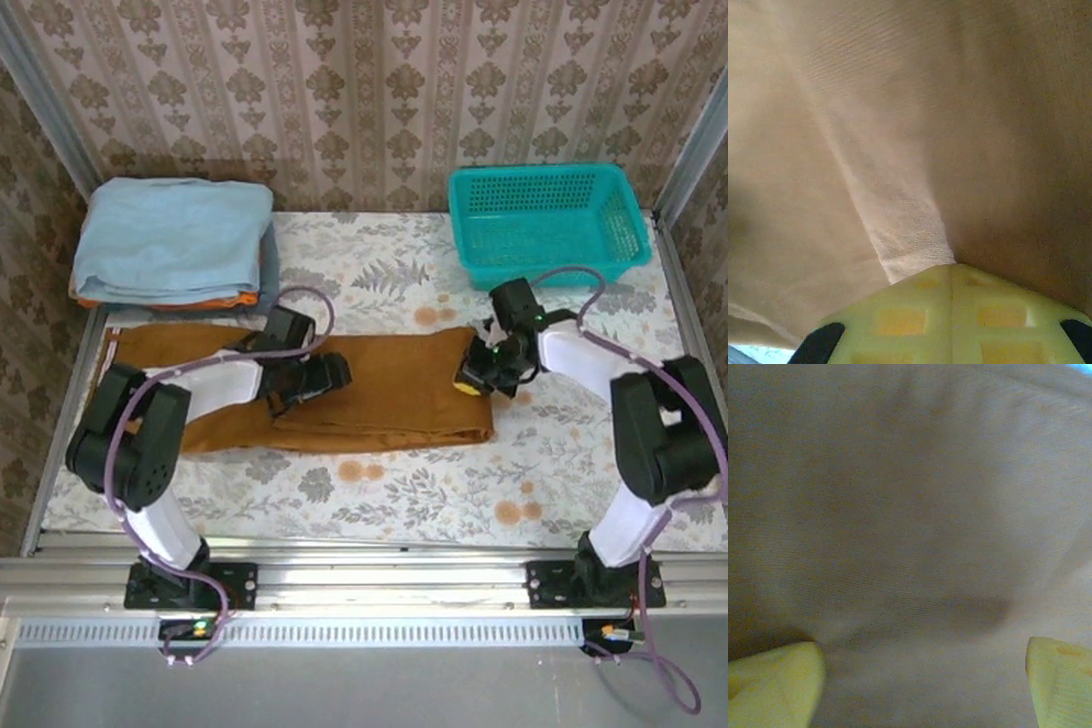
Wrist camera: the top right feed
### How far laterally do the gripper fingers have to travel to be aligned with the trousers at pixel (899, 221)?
Left by 0.018 m.

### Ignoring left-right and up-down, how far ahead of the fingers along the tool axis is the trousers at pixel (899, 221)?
About 0.036 m.

